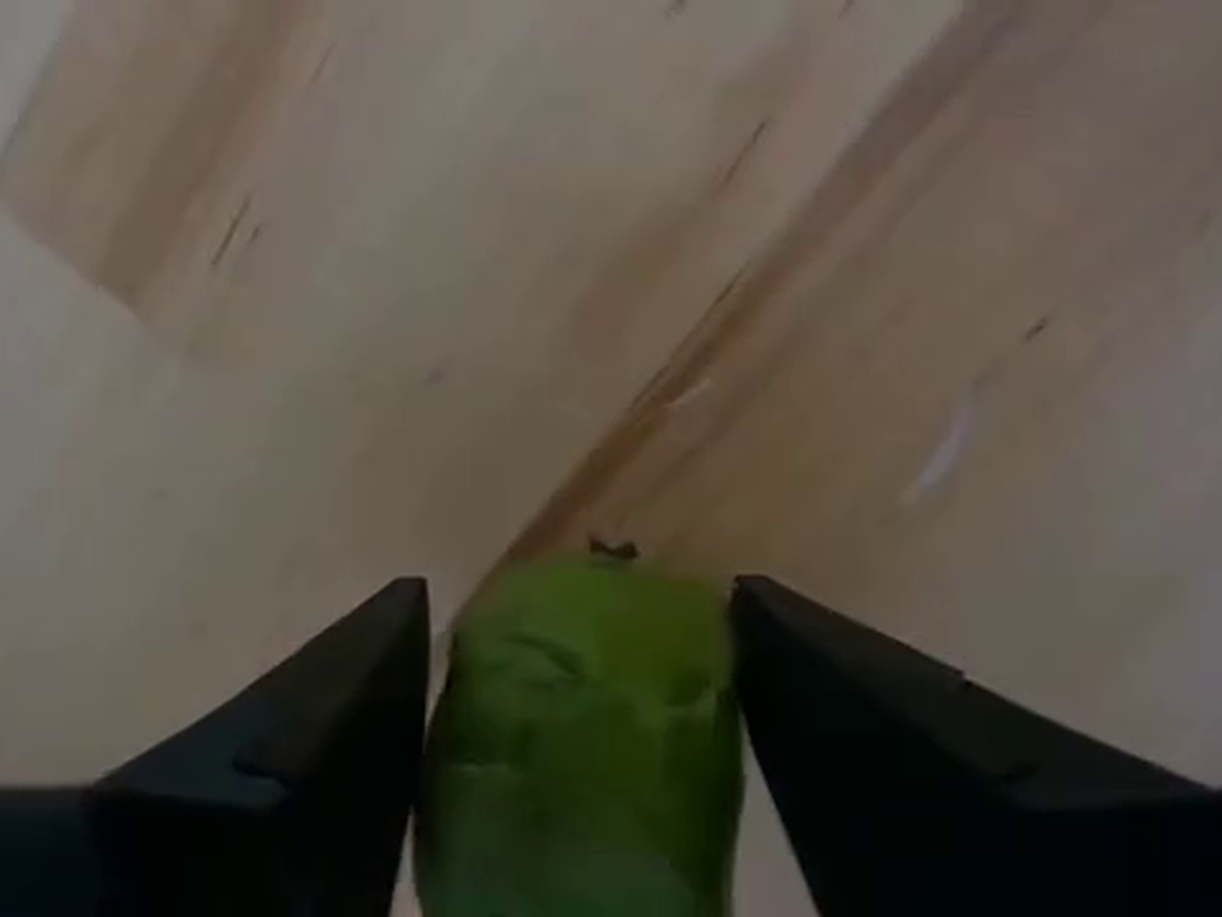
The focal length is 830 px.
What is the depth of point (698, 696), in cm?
8.8
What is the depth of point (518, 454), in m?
0.118
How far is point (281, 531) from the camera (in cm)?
12.5
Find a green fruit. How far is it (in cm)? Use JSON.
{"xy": [584, 780], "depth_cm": 8.6}
